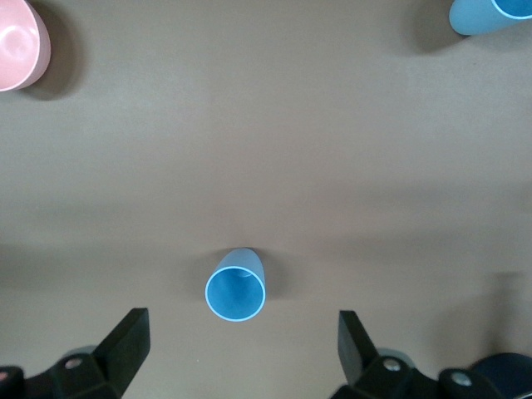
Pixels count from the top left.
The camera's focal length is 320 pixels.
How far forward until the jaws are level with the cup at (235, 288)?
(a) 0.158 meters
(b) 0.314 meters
b
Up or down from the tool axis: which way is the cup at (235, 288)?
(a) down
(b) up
a
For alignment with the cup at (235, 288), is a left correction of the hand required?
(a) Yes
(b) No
a
